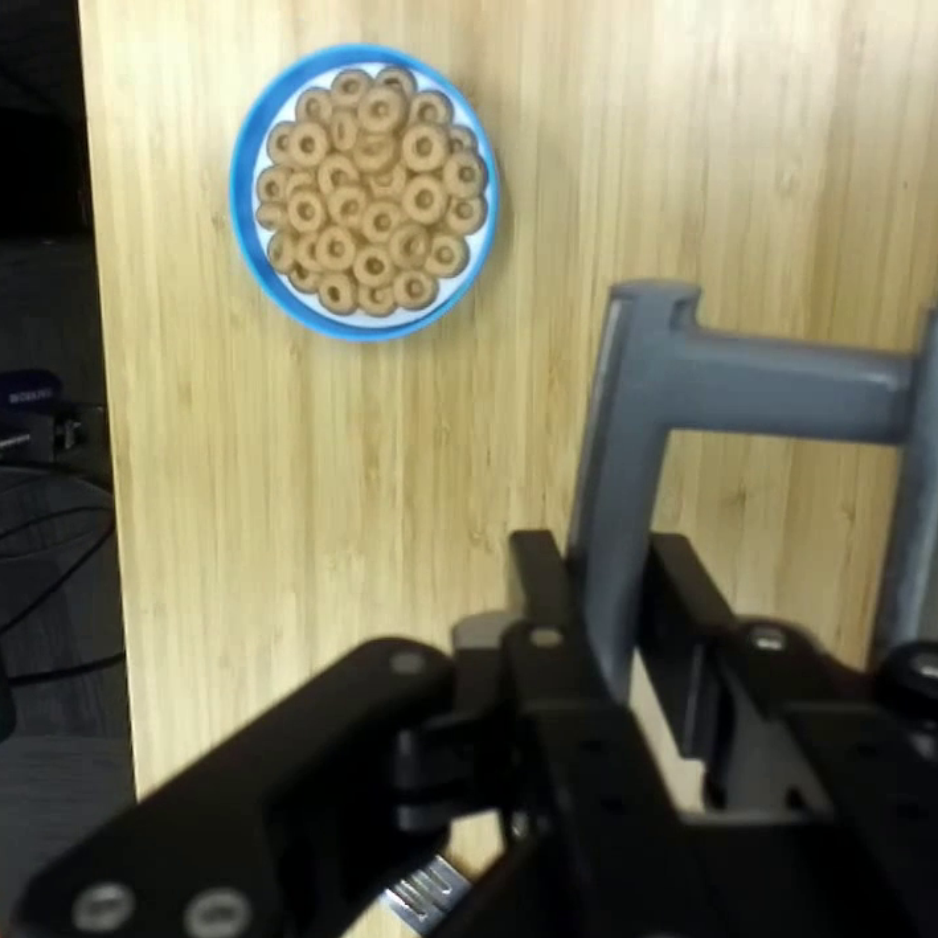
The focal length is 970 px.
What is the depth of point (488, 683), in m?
0.13
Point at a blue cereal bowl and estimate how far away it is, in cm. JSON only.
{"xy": [369, 57], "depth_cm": 33.2}
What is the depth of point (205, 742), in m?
0.47
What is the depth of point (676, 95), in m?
0.34
